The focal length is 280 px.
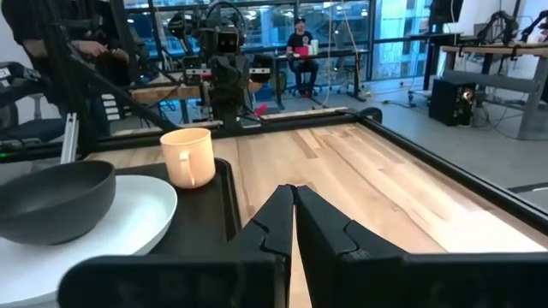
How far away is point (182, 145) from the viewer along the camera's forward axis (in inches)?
17.41

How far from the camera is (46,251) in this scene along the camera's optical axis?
1.160ft

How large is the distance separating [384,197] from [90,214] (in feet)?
1.369

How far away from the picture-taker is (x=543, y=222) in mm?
340

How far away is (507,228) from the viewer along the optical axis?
0.344m

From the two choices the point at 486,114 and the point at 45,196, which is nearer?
the point at 45,196

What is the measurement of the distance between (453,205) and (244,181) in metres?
0.335

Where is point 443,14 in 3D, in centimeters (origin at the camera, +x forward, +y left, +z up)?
(376.2, -234.0, 191.1)

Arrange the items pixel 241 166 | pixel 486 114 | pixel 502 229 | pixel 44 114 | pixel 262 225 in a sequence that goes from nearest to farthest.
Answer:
pixel 262 225 → pixel 502 229 → pixel 241 166 → pixel 44 114 → pixel 486 114

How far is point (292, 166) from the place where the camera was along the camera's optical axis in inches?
22.12

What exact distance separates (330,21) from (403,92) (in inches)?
64.92

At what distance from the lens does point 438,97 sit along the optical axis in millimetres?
3278

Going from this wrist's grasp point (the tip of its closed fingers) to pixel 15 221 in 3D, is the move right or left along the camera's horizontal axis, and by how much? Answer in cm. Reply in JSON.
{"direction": "left", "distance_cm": 29.2}

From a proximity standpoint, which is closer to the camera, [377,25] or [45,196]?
[45,196]

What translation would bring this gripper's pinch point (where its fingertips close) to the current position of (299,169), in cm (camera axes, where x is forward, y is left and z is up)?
(43.4, -4.1, -1.3)

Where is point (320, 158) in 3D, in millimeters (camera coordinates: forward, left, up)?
(588, -101, -10)

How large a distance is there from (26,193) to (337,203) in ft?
1.459

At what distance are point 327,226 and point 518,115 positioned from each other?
414.0 cm

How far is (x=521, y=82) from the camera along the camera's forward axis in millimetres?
2610

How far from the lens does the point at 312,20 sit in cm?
424.5

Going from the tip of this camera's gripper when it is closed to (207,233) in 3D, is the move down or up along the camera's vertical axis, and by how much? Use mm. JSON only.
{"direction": "down", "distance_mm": 90}

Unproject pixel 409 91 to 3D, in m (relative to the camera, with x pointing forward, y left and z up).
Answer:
(4.285, -2.119, 0.972)

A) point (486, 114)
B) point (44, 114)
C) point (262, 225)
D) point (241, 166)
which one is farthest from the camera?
point (486, 114)

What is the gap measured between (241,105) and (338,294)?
2.328 ft

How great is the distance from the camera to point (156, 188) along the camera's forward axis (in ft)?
1.525

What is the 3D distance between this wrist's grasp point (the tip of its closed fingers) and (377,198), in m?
0.360

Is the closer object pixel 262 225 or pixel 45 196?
pixel 262 225
